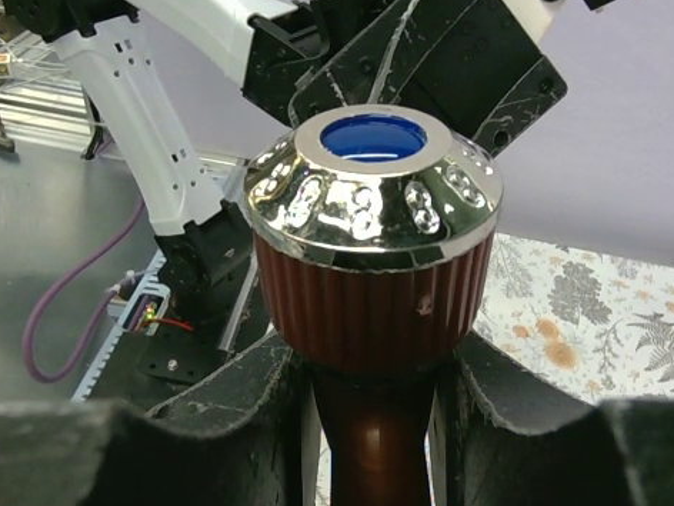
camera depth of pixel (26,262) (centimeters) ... 69
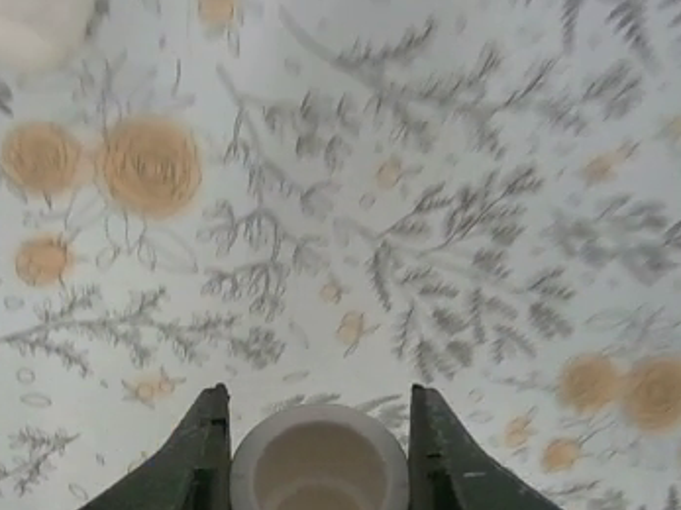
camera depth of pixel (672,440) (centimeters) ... 37
